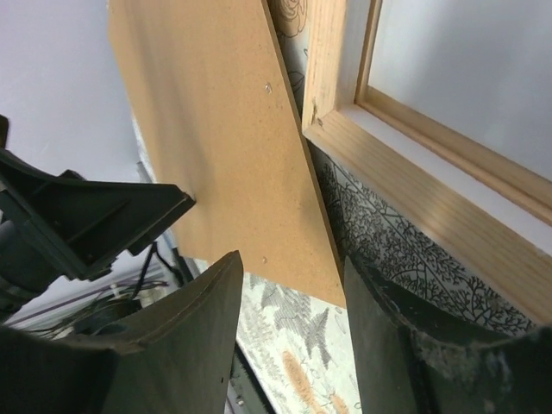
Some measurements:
[request] Is the floral desk cloth at column 395, row 250 farther from the camera than the spot at column 342, row 375, or is it the other way around?
(A) the floral desk cloth at column 395, row 250
(B) the spot at column 342, row 375
[reply] B
[request] Quick check: how far is the floral desk cloth at column 395, row 250 from the spot at column 342, row 375?
(A) 16.2 centimetres
(B) 10.4 centimetres
(C) 6.6 centimetres
[reply] B
[request] Distance from the spot at column 398, row 241 to the spot at column 121, row 153?
(A) 100.4 centimetres
(B) 63.0 centimetres
(C) 39.5 centimetres
[reply] B
[request] Is it the spot at column 312, row 313 or the spot at column 121, row 153 that's farther from the camera?
(A) the spot at column 312, row 313
(B) the spot at column 121, row 153
[reply] B
[request] The spot at column 36, row 302 and the spot at column 191, row 287: which is further from the camera?
(A) the spot at column 36, row 302
(B) the spot at column 191, row 287
[reply] A
[request] How far are the spot at column 36, row 302 and the spot at column 389, row 154 from each other?
(A) 79.7 centimetres
(B) 174.1 centimetres
(C) 829.4 centimetres
(D) 380.0 centimetres
[reply] A
